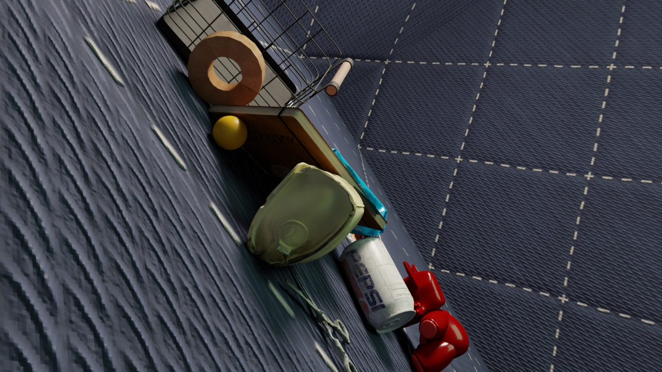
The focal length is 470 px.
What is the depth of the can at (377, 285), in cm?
74.7
